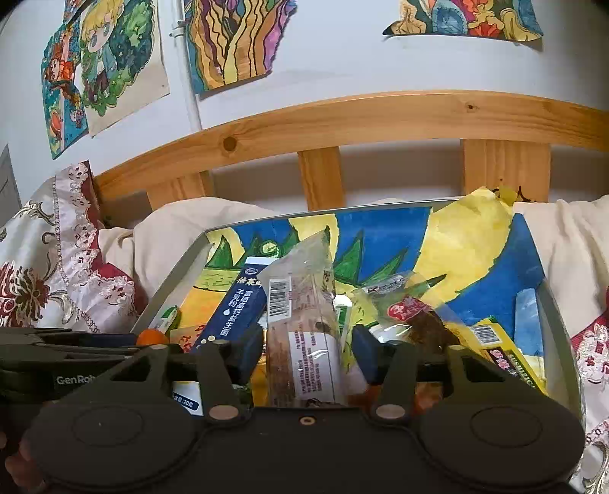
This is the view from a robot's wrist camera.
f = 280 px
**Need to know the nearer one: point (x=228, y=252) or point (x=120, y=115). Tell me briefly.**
Point (x=228, y=252), it seems.

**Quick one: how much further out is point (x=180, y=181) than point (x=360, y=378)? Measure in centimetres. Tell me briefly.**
21.8 centimetres behind.

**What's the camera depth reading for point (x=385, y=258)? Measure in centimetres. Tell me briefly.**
It's about 26.0 centimetres away.

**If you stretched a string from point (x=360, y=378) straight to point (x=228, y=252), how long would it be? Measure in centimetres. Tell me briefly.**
That's roughly 24.2 centimetres.

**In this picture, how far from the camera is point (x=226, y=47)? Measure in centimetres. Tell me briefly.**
Close to 31.4 centimetres.

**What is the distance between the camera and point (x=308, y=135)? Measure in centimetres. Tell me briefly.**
It's 29.4 centimetres away.

